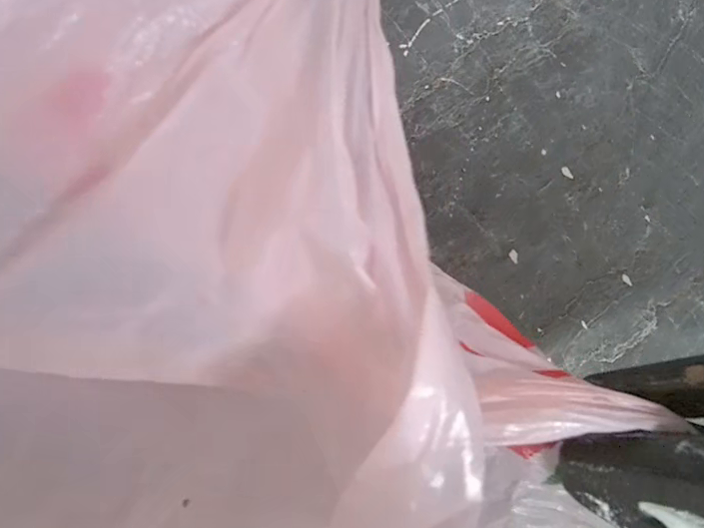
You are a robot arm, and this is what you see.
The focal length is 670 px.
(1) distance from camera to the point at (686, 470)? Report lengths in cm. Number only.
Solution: 10.1
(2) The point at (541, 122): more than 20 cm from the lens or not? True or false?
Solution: True
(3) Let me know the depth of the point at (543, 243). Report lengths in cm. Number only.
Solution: 31.1
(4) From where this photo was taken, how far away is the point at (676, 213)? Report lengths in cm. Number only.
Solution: 32.7
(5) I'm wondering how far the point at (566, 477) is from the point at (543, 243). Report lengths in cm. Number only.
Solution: 20.5
